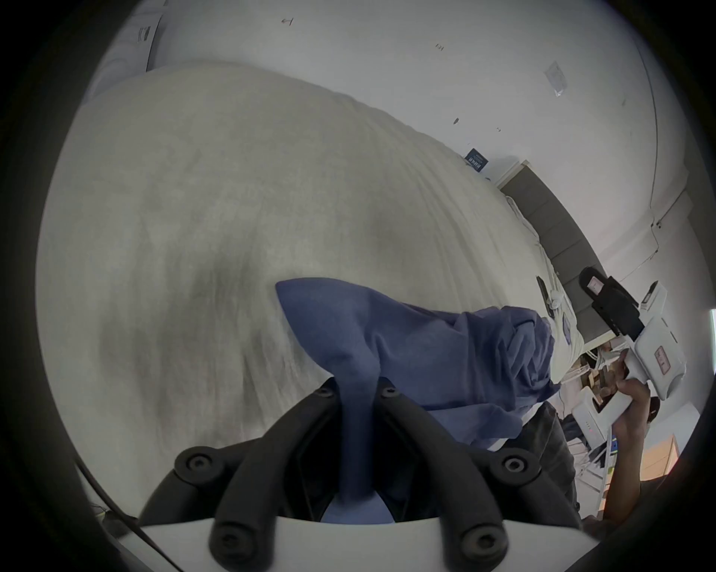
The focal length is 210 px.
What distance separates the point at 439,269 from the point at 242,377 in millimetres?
239

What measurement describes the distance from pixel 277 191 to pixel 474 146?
4.496 feet

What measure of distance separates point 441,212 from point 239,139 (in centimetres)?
33.8

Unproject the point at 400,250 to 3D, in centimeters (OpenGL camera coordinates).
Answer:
(4.7, 4.1, -23.1)

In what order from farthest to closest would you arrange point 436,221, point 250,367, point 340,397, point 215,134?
point 436,221
point 215,134
point 250,367
point 340,397

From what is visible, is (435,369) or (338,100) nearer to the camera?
(435,369)

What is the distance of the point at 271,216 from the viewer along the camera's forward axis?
16.7cm

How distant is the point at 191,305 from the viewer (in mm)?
107

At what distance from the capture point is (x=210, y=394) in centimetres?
9.2

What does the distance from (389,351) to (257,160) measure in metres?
0.233

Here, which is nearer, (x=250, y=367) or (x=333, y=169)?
(x=250, y=367)

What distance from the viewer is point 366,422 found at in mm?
81

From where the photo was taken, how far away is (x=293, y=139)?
0.795 feet

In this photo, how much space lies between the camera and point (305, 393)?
0.121 meters

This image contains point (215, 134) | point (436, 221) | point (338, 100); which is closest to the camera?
point (215, 134)

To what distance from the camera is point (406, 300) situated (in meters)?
0.199

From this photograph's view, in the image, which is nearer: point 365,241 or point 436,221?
point 365,241

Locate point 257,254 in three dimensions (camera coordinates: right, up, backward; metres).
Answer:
(-0.075, 0.024, -0.146)

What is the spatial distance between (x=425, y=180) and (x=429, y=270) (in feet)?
0.851

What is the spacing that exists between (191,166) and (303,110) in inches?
11.74

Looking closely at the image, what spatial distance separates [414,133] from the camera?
2.334ft

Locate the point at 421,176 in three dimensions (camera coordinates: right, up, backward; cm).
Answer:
(13.2, 23.2, -39.4)

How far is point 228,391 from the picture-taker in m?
0.098
